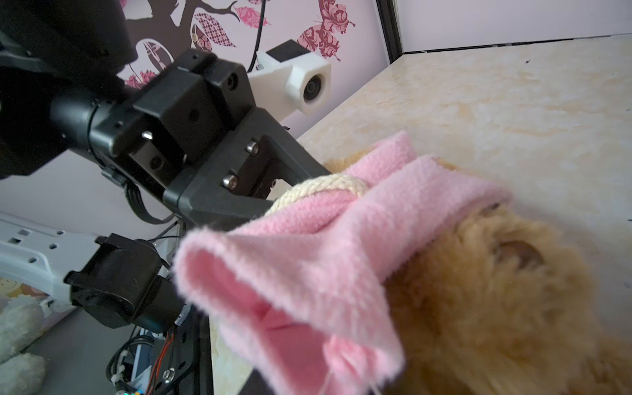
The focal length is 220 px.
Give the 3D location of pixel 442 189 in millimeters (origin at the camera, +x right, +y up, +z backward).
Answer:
(45, -1, -74)

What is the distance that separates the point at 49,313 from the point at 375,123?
2.706 ft

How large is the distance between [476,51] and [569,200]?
39.7cm

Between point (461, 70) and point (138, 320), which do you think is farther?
point (461, 70)

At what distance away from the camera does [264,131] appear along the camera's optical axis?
11.9cm

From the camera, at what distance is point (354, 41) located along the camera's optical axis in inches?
25.22

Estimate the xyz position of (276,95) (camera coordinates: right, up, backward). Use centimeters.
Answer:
(-2.1, 6.1, -15.8)

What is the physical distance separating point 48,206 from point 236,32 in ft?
1.84

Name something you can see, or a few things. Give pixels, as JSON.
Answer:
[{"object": "teddy bear", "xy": [495, 308]}]

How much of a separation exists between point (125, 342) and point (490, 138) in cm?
62.1

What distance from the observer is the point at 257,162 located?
119 millimetres

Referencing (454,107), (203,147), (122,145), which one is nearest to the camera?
(122,145)

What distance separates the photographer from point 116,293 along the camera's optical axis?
0.842 ft

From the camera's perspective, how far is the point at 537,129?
28.1 cm

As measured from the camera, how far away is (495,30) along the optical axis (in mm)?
468

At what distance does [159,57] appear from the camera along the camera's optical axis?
0.48 meters

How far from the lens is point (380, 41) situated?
0.67 meters

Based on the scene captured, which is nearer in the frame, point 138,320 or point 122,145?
point 122,145
